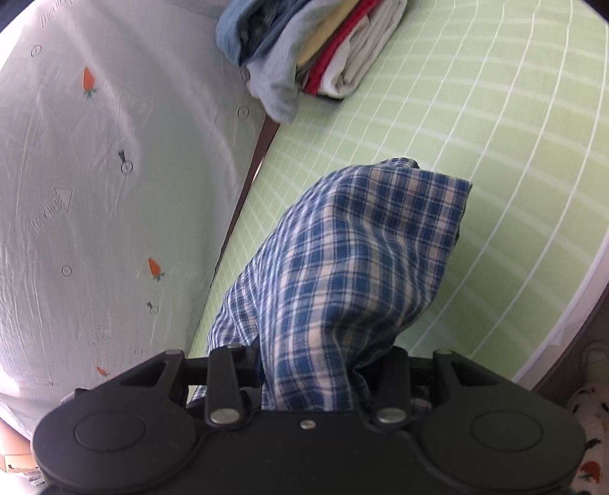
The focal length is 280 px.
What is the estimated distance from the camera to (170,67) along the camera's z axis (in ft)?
1.495

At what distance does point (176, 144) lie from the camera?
560 millimetres

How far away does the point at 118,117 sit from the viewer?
1.465ft

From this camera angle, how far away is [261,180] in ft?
2.023

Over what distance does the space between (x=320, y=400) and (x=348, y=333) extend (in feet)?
0.071

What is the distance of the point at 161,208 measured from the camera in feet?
2.010

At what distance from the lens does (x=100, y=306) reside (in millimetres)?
613

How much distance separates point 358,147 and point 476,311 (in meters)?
0.250

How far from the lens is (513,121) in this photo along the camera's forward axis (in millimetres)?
175

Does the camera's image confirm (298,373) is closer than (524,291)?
Yes

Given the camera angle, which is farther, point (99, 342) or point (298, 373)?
point (99, 342)

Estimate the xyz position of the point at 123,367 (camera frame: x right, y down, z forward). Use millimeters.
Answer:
(-642, 358, 767)

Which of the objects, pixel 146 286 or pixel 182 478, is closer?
pixel 182 478

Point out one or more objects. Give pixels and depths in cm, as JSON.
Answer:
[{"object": "white carrot-print sheet", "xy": [95, 170], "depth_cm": 46.7}, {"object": "mat", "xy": [495, 114], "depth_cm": 19.1}, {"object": "plaid garment", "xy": [357, 258], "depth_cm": 8.5}]

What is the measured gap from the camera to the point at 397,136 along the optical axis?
29.0 centimetres

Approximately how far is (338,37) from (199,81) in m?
0.344

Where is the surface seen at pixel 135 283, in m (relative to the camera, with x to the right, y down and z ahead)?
(-0.469, 0.057, 0.654)

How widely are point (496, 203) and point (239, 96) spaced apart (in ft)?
2.001
